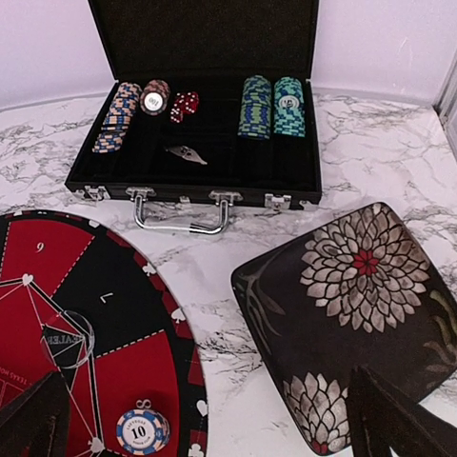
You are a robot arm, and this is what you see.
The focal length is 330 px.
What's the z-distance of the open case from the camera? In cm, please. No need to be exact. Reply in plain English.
40 centimetres from the camera.

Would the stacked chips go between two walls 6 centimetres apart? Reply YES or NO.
YES.

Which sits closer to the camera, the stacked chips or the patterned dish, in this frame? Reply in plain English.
the patterned dish

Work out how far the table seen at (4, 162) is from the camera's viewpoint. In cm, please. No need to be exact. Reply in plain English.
47 centimetres from the camera.

